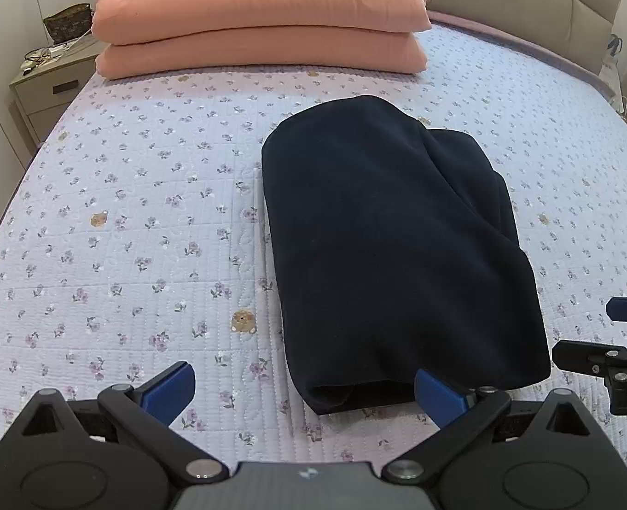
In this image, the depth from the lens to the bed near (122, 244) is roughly 30.5 cm.
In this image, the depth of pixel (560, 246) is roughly 37.8 cm.
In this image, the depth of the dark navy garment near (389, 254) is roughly 25.1 cm.
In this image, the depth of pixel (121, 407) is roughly 7.4 cm.
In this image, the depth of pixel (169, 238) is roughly 31.0 cm.
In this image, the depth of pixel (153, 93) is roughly 44.5 cm.
